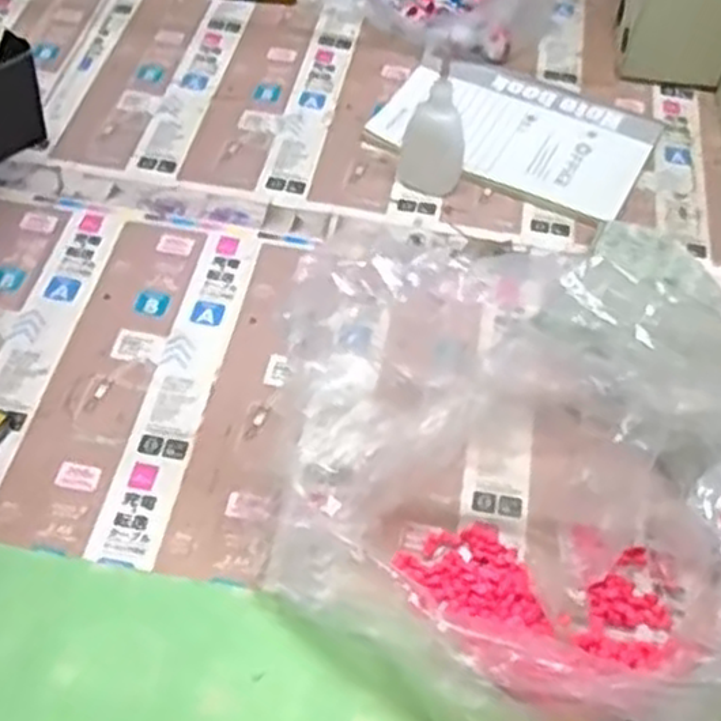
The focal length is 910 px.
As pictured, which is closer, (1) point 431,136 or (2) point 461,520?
(2) point 461,520

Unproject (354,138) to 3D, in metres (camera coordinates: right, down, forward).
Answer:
(-0.005, -0.169, 0.713)

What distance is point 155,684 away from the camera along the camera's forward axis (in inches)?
16.72

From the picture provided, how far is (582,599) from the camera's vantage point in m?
0.458

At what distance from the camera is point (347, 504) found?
473 millimetres

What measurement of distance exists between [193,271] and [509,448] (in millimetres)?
241

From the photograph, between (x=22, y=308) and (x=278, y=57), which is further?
(x=278, y=57)

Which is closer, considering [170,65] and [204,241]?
[204,241]

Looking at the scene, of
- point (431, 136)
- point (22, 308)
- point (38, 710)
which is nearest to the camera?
point (38, 710)

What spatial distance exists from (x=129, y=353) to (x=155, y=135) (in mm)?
223

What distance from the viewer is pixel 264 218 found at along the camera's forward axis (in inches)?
25.58

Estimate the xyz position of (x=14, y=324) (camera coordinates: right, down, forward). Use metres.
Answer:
(-0.218, -0.022, 0.576)

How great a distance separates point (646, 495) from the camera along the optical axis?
503 mm

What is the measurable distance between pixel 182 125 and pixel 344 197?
14.9cm

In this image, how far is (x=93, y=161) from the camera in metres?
0.688

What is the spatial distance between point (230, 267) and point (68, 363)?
0.415ft

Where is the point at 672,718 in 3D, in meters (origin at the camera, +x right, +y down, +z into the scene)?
(0.143, 0.165, 0.409)

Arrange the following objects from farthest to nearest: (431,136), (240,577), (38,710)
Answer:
(431,136), (240,577), (38,710)

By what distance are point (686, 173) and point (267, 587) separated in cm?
46.0

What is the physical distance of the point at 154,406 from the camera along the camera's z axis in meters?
0.538

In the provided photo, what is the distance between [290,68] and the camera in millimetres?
772

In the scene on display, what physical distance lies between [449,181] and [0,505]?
0.378 meters

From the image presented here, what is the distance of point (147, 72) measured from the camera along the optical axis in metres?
0.758
